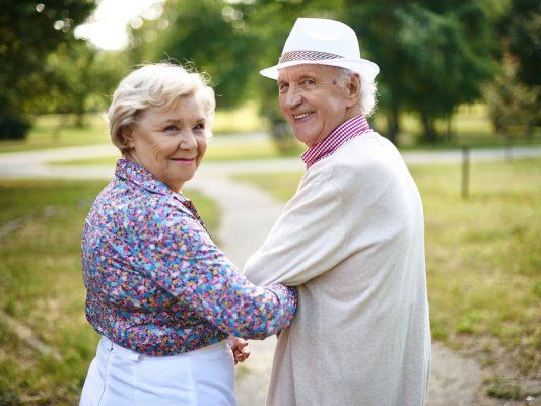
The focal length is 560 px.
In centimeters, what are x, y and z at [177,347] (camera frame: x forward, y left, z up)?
(193, 32, -50)

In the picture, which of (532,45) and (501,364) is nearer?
(501,364)

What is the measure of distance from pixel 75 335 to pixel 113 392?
10.6 feet

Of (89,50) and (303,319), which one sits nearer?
(303,319)

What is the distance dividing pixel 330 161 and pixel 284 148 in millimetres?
25001

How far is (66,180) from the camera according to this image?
1691 cm

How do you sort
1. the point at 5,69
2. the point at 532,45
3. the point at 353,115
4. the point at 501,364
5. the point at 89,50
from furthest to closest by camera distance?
the point at 89,50, the point at 5,69, the point at 532,45, the point at 501,364, the point at 353,115

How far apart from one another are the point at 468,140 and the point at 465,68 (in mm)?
9841

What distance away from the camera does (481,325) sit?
5030mm

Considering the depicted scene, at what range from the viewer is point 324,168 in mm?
1999

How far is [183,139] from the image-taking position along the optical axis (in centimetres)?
199

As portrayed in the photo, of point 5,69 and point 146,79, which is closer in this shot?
point 146,79

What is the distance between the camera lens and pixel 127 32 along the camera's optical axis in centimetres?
4866

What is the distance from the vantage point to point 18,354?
15.1 ft

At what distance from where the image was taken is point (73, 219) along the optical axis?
1068 centimetres

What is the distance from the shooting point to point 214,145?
3463cm

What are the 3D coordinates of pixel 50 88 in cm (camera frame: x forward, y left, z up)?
(1500, 586, 304)

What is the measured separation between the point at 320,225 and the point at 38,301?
4.84 meters

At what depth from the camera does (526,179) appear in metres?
12.8

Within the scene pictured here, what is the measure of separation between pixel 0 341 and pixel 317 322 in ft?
12.4

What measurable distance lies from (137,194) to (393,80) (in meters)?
23.5

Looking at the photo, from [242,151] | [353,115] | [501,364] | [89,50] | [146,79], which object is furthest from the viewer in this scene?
[242,151]

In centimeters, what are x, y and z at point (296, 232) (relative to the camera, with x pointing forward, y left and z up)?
(197, -9, -11)
